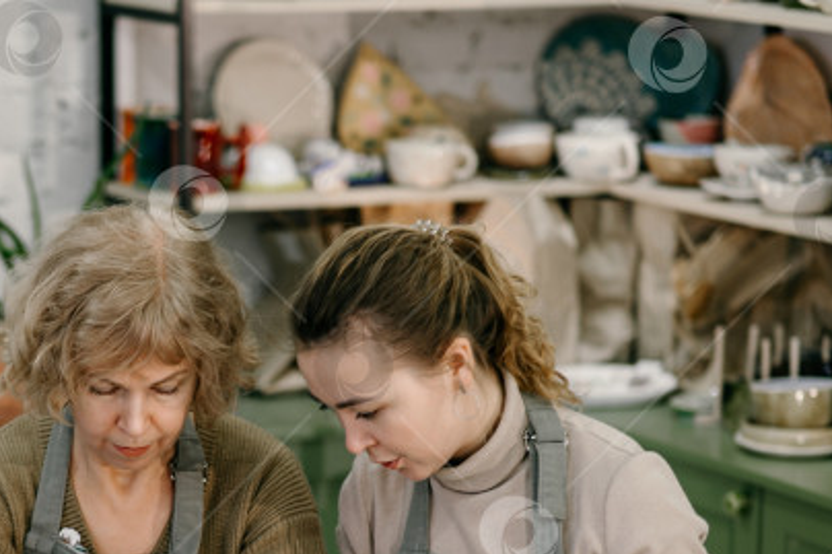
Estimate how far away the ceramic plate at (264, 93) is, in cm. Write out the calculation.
Endpoints: (209, 93), (333, 93)
True size ≈ 21.5 cm
Size in the image = 333 - 209 = 124 px
Focal length ≈ 2210 px
Depth = focal length · true size / size in the image = 2210 · 21.5 / 124 = 383.2 cm
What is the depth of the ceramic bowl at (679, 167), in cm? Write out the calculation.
Endpoints: (644, 162), (715, 167)
True size ≈ 12.0 cm
Size in the image = √((715 - 644)² + (167 - 162)²) = 71 px
Depth = focal length · true size / size in the image = 2210 · 12.0 / 71 = 373.5 cm
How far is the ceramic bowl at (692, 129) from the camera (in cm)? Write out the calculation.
Endpoints: (657, 129), (721, 129)
True size ≈ 11.0 cm
Size in the image = 721 - 657 = 64 px
Depth = focal length · true size / size in the image = 2210 · 11.0 / 64 = 379.8 cm
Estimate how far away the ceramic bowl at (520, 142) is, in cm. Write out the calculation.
Endpoints: (487, 145), (553, 145)
True size ≈ 11.8 cm
Size in the image = 553 - 487 = 66 px
Depth = focal length · true size / size in the image = 2210 · 11.8 / 66 = 395.1 cm
